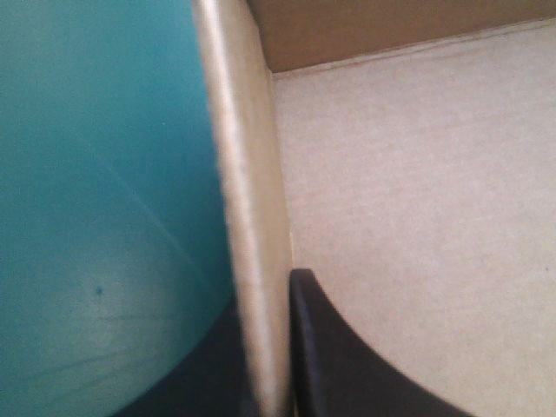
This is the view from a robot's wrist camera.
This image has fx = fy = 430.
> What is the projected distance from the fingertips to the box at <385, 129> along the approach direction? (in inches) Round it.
It's 2 in.
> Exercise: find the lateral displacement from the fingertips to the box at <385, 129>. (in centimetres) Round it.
Maybe 4 cm to the right.
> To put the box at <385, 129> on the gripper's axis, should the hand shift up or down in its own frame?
It's up.
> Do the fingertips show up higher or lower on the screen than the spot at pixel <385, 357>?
The fingertips are higher in the frame.
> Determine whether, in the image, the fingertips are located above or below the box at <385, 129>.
In the image, the fingertips are below the box at <385, 129>.
